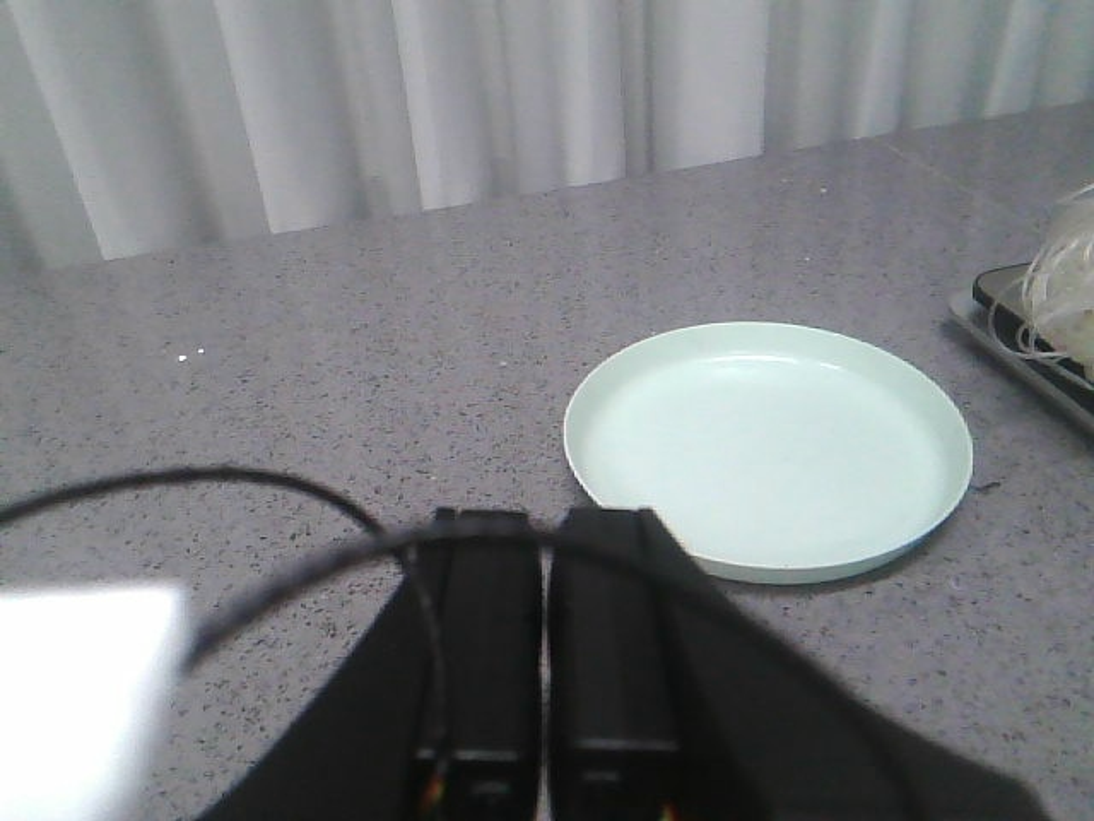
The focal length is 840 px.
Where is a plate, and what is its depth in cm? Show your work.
Pixel: (792, 452)
Edge pixels: (566, 452), (971, 452)
Apparent size = 971 − 566 = 405 px
Physical size ≈ 17.8 cm
Depth = focal length × physical size ÷ apparent size = 840 × 17.8 ÷ 405 = 36.9 cm
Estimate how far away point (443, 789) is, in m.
0.071
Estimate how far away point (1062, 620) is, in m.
0.315
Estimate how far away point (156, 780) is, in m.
0.296
